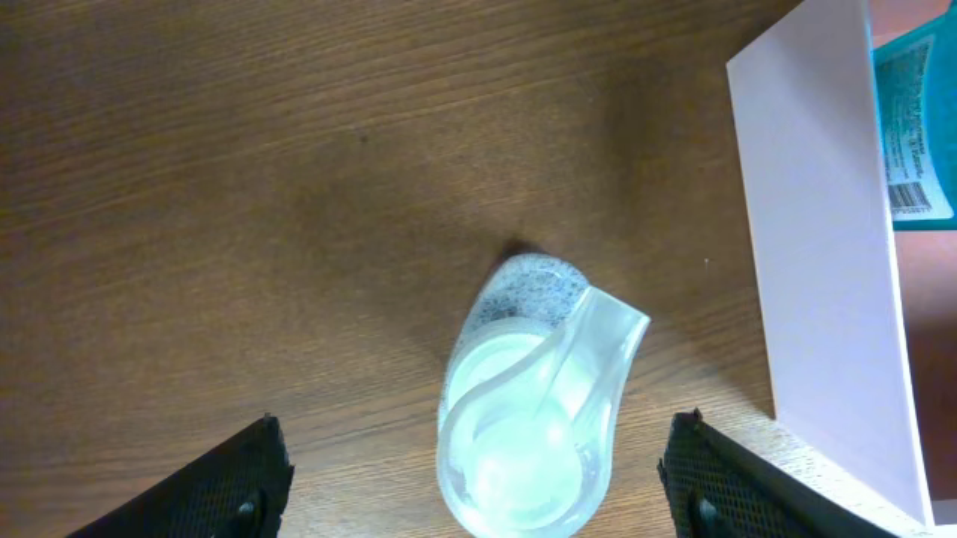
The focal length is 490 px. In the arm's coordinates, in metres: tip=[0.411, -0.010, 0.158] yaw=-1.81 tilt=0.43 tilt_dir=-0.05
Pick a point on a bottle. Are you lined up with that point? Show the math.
Bottle: pixel (549, 478)
Spot straight below the gripper: (476, 438)
Error right in the picture: about 0.014 m
Error up in the picture: about -0.008 m
Picture right, in the arm's axes = (cos(yaw), sin(yaw)) = (cos(-1.81), sin(-1.81)) = (-0.237, -0.972)
Picture up, in the arm's axes = (-sin(yaw), cos(yaw)) = (0.972, -0.237)
Move = error right * picture right + error up * picture up = 0.014 * (-0.237, -0.972) + (-0.008) * (0.972, -0.237) = (-0.011, -0.012) m
New position = tip + move = (0.411, -0.010) + (-0.011, -0.012) = (0.400, -0.022) m
Length of the move = sqrt((-0.011)^2 + (-0.012)^2) = 0.016 m
Lined up (within 0.02 m)? 0.016 < 0.02, so yes
